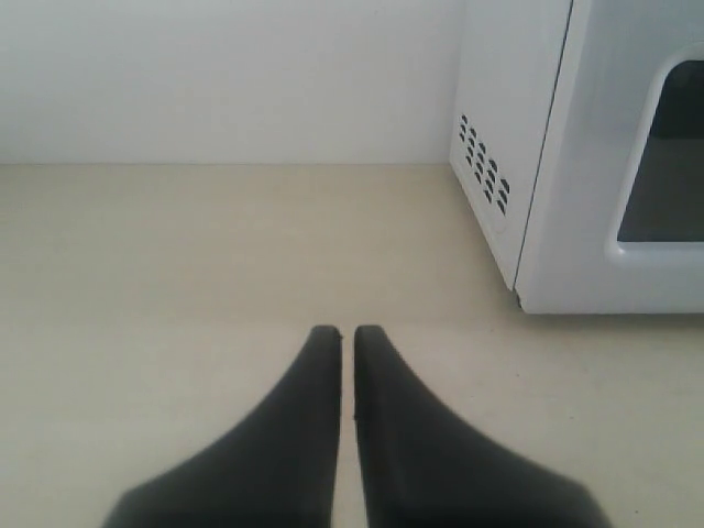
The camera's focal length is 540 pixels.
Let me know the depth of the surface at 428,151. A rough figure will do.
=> 648mm
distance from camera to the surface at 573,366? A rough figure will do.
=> 373mm
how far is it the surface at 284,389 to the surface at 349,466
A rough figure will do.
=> 31mm
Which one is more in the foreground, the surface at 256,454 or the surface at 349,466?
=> the surface at 256,454
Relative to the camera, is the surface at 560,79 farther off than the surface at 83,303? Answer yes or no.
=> no
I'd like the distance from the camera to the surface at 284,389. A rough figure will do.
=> 85mm
